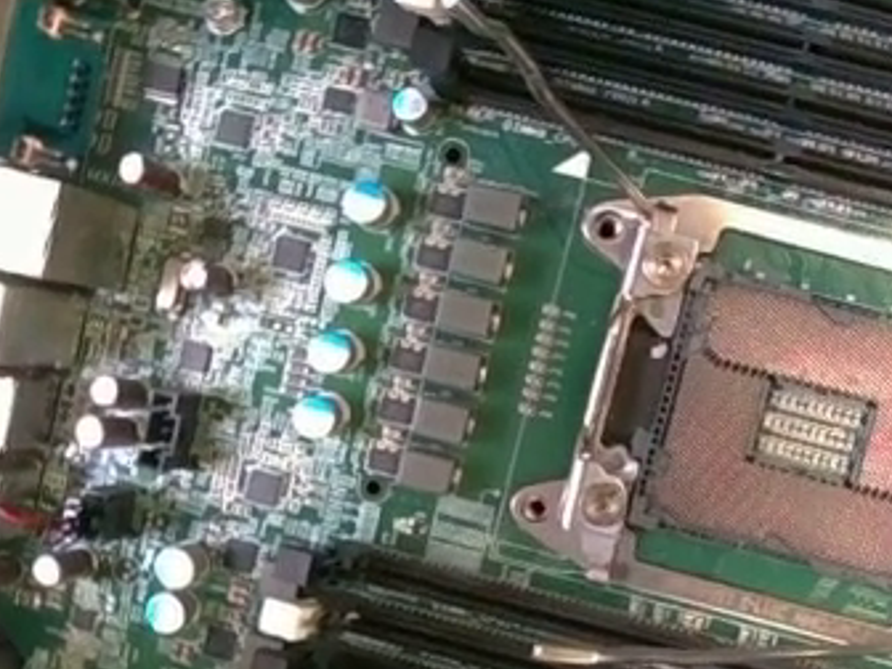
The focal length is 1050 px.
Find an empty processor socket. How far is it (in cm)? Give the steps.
Position in the image: (811, 426)
Edge pixels: (782, 555), (842, 304)
Apparent size = √((842 - 782)² + (555 - 304)²) = 258 px
Physical size ≈ 4.9 cm
Depth = focal length × physical size / apparent size = 1050 × 4.9 / 258 = 19.9 cm
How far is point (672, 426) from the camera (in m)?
0.202
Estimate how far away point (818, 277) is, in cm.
20.0
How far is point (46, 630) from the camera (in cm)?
21.5
